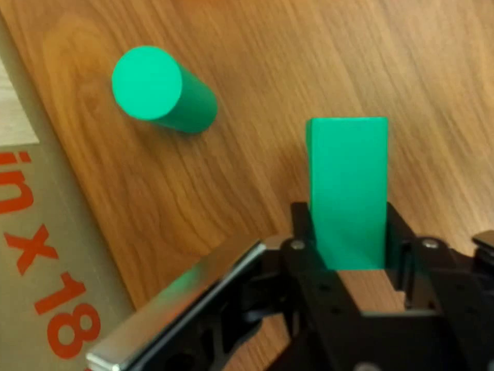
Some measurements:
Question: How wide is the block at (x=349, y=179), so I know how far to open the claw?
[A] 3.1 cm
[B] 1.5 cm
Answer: A

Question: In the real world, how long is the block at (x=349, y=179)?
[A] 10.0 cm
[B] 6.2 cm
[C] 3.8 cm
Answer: B

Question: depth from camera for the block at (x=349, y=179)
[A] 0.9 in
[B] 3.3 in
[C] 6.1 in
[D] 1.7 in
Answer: C

